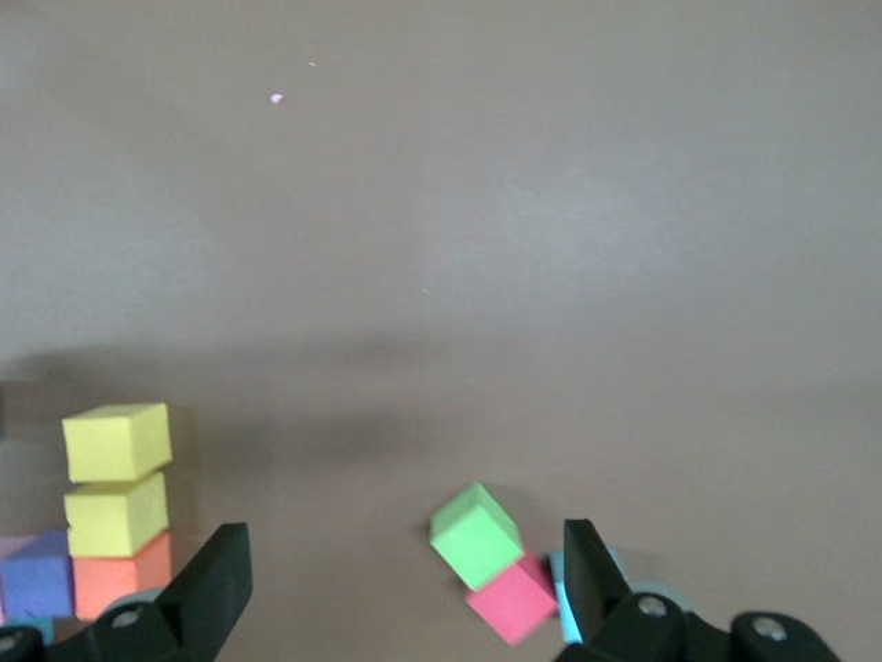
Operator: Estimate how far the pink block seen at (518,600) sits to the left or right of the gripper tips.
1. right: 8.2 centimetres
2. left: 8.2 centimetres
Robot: 1. right: 8.2 centimetres
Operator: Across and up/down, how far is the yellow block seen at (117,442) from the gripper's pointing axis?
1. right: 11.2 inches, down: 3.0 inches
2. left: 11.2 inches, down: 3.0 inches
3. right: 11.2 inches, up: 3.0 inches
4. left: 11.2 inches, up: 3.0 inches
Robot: 2. left: 11.2 inches, down: 3.0 inches
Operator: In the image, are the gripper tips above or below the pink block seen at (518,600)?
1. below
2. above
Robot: 2. above
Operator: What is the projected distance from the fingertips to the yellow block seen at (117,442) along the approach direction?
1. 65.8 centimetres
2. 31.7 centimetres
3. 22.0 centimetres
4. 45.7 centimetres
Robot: 2. 31.7 centimetres
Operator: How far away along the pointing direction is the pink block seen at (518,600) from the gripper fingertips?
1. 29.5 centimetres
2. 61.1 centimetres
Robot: 1. 29.5 centimetres
